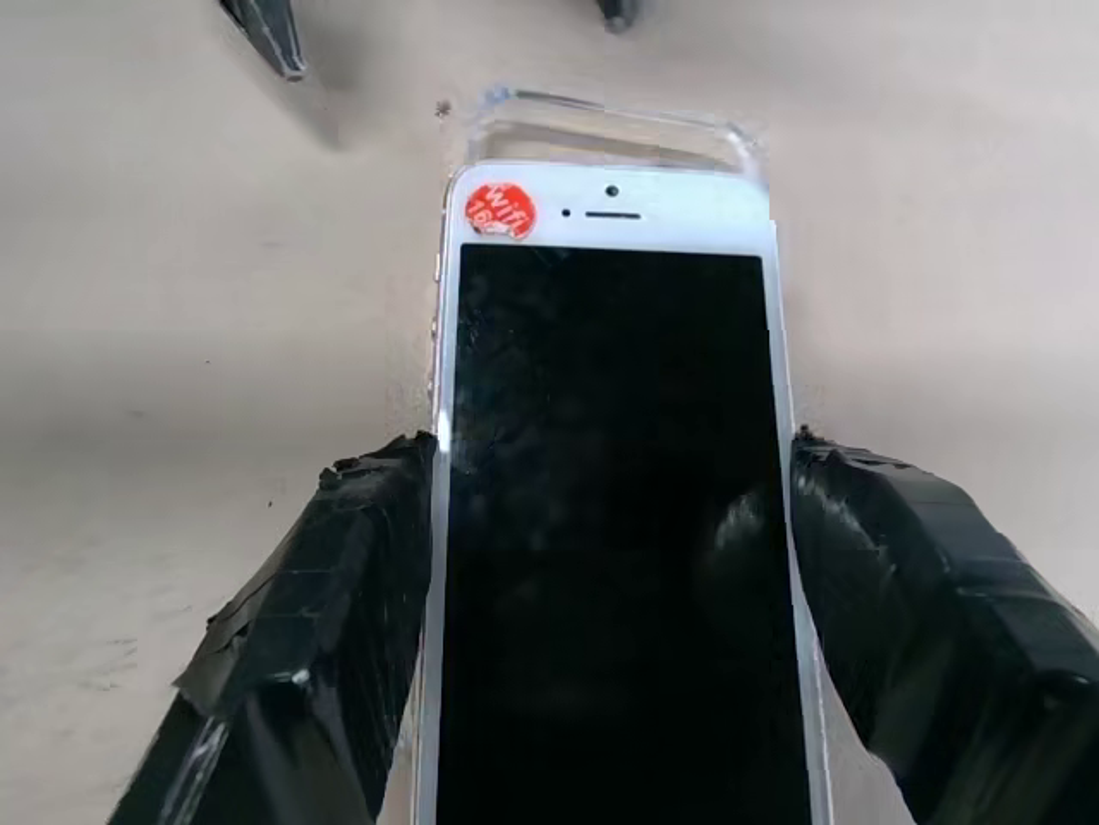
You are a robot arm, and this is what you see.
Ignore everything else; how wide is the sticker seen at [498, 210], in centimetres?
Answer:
1.1cm
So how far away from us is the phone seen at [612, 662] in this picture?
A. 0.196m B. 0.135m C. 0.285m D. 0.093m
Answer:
D
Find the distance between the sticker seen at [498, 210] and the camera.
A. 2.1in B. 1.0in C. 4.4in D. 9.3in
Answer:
C
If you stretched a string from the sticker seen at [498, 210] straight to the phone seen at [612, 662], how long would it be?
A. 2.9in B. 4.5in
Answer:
A
